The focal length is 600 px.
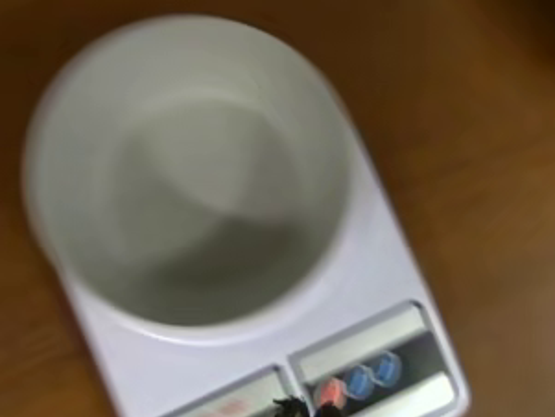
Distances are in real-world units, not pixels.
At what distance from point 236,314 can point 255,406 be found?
7.6cm

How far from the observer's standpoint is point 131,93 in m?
0.26

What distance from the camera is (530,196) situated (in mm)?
319

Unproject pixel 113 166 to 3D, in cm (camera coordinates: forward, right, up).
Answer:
(26.8, -7.1, 1.8)

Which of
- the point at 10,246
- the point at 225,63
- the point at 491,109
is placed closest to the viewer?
the point at 225,63

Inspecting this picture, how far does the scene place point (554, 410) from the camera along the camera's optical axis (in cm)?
30.0

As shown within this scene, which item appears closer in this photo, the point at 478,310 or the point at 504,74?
the point at 478,310

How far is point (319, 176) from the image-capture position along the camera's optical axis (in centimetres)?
25.5

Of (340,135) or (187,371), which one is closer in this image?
(340,135)

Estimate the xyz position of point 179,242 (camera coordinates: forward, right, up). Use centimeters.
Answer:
(26.6, -4.2, -1.5)

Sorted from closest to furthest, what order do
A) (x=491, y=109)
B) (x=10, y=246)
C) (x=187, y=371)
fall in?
(x=187, y=371)
(x=10, y=246)
(x=491, y=109)

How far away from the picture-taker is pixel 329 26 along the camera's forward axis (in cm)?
33.1

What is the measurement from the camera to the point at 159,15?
12.93 inches

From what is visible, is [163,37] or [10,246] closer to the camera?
[163,37]

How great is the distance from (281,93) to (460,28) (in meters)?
0.14

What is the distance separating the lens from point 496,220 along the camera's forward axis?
0.32 metres

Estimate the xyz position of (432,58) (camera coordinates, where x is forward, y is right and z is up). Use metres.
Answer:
(0.330, 0.087, 0.084)

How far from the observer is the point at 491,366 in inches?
11.91

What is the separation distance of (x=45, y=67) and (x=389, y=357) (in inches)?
9.02

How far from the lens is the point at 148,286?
24.8 cm

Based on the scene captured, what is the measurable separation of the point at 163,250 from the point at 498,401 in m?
0.19

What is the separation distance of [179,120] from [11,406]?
0.521 ft

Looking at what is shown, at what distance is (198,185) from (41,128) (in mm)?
70
